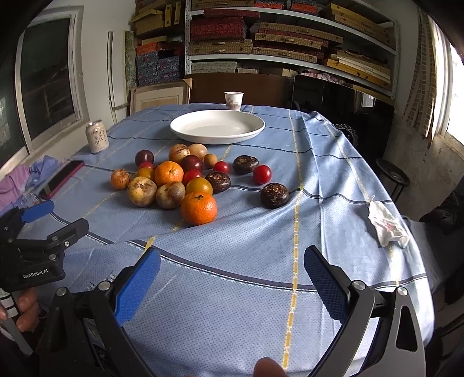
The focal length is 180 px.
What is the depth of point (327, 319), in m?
0.126
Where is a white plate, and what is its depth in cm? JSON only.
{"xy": [205, 126], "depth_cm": 50.7}
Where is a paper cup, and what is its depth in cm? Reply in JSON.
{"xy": [232, 97], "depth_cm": 60.2}
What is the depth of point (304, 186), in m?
0.283
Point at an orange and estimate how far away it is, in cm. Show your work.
Location: (199, 208)
Edges: (180, 208), (217, 208)
Span in the image = 217 - 180 = 37 px
Real span ≈ 4.5 cm
Depth = focal length * real span / span in the image = 180 * 4.5 / 37 = 21.9 cm
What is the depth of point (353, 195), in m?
0.279
